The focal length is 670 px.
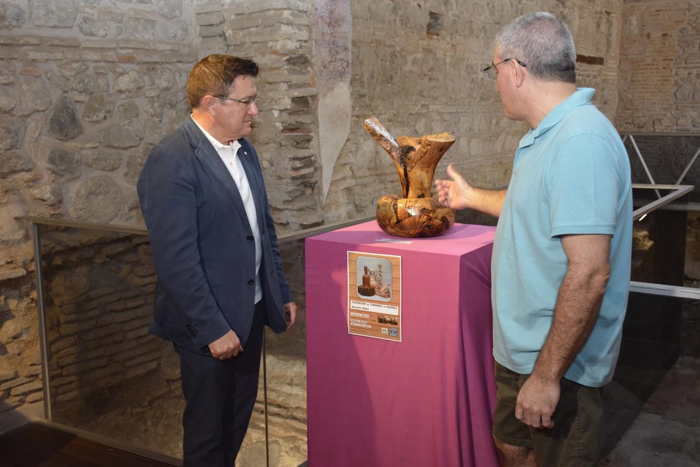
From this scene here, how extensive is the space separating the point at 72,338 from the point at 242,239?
161 cm

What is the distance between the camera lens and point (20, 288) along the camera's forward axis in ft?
11.4

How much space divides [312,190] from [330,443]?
8.13ft

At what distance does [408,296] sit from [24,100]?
2.51m

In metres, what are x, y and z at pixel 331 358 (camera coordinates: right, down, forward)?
(-0.07, 0.44, 2.39)

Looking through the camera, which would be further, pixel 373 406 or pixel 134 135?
pixel 134 135

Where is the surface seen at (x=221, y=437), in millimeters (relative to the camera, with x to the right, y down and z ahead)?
(-437, 692, 2286)

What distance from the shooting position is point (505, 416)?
6.46ft

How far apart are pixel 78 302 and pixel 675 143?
26.9 feet

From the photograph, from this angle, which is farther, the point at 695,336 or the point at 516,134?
the point at 516,134

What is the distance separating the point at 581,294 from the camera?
165 centimetres

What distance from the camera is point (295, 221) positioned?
460 centimetres

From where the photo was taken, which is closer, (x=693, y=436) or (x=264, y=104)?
(x=693, y=436)

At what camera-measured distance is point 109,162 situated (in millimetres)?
4075

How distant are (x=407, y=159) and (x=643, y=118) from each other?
11.6 meters

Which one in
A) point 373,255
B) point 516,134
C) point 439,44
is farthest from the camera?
point 516,134

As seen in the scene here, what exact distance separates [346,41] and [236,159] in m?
2.83

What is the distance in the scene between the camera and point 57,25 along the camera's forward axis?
12.1 ft

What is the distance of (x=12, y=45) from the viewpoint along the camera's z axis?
3.45 m

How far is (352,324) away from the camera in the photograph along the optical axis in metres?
2.30

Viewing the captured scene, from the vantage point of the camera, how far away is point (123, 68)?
412 cm

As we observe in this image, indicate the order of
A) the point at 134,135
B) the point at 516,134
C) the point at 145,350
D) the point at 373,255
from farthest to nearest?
the point at 516,134 → the point at 134,135 → the point at 145,350 → the point at 373,255

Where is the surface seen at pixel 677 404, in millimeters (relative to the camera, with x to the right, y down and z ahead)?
(1251, 652, 2556)
